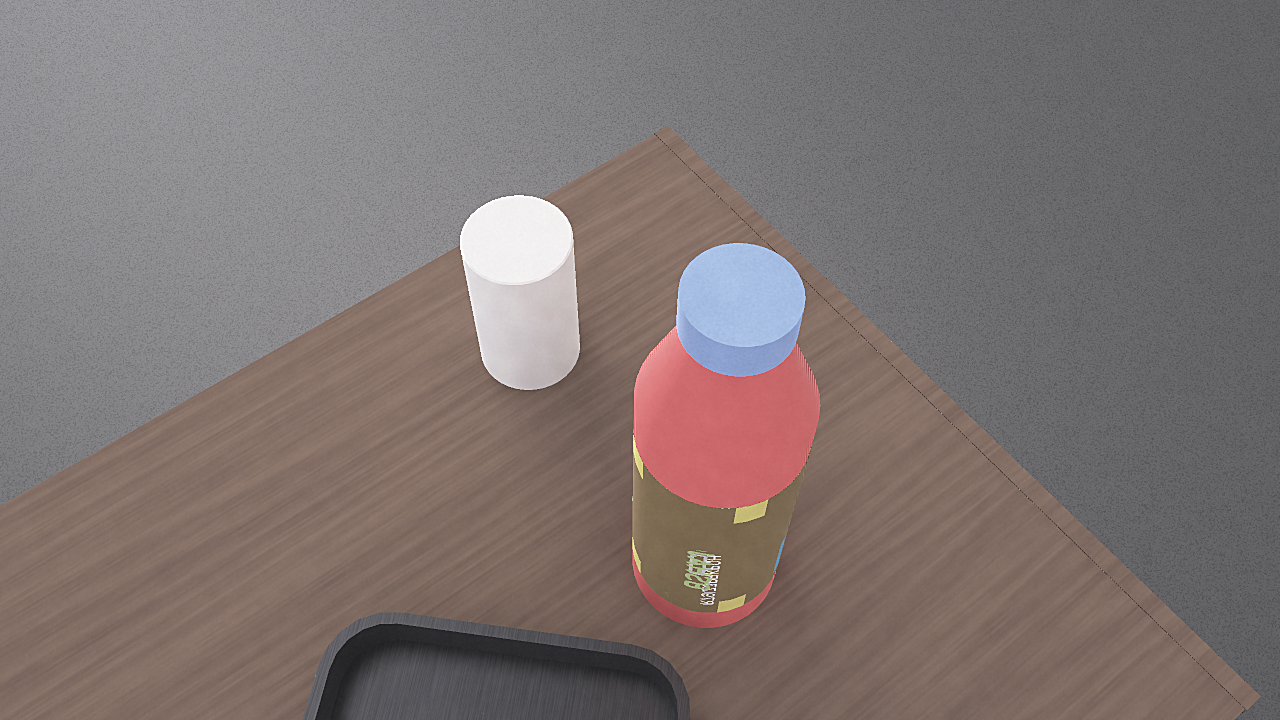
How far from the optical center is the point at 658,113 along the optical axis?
1534mm

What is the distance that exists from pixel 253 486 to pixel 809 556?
0.20m

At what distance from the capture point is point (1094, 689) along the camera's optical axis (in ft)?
1.28

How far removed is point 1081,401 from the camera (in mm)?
1309

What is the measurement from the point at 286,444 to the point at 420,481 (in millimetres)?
53

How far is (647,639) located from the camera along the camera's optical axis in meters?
0.40

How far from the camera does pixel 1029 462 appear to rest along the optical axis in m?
1.27

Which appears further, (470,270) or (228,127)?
(228,127)

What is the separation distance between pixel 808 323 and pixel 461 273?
0.464ft

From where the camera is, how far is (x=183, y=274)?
139.0cm

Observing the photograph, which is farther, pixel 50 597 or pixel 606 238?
pixel 606 238

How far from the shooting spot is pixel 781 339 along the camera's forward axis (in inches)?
10.74

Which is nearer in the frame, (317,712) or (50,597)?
(317,712)

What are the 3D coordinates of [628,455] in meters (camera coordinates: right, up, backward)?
(-0.004, -0.035, -0.436)

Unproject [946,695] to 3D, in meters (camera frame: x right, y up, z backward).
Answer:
(0.101, -0.111, -0.390)

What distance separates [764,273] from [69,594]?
277 mm

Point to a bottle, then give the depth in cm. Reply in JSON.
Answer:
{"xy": [721, 437], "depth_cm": 29.8}

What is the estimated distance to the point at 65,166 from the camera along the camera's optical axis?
1477 millimetres
